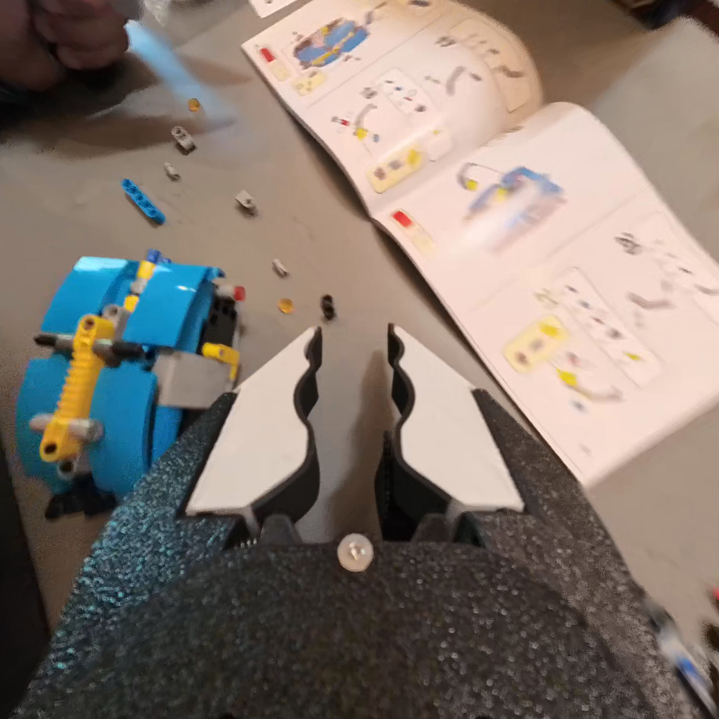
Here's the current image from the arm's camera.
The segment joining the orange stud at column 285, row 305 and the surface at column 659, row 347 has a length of 20.2 cm.
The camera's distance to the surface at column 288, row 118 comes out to 21.0 cm.
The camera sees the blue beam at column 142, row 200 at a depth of 20.0 cm.
